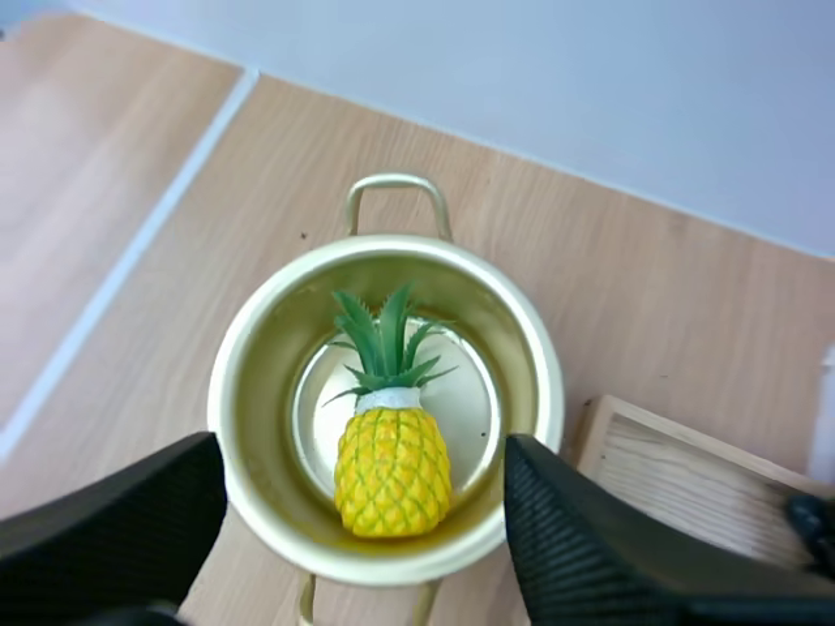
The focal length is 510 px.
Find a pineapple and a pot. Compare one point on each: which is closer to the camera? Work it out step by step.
Pineapple: at (393, 463), depth ≈ 23.8 cm
Pot: at (277, 374), depth ≈ 28.3 cm
Depths: 23.8 < 28.3
Answer: pineapple
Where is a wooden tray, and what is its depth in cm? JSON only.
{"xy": [697, 483], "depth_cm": 27.4}
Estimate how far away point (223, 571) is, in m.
0.278
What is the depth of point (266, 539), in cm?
21.4
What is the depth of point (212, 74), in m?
0.403
